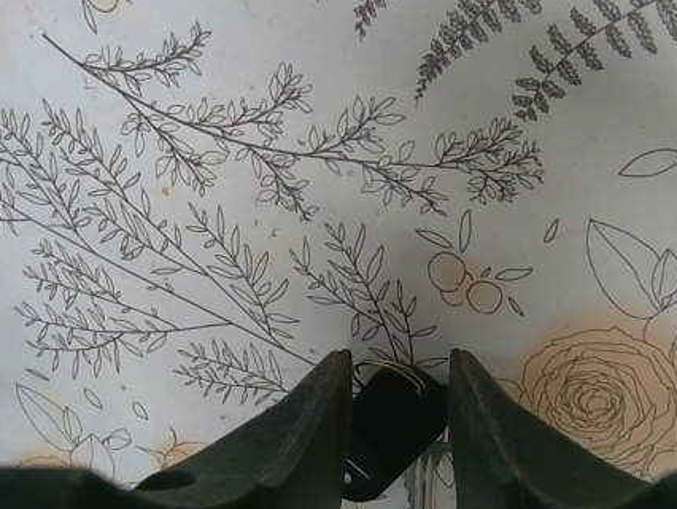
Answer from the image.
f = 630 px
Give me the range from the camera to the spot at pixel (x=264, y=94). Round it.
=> Approximately 6 in.
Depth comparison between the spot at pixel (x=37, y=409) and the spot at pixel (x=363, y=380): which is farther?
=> The farther one is the spot at pixel (x=37, y=409).
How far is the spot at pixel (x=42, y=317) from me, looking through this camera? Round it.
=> The depth is 7 in.
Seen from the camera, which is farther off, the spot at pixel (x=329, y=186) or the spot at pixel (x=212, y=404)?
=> The spot at pixel (x=212, y=404) is more distant.
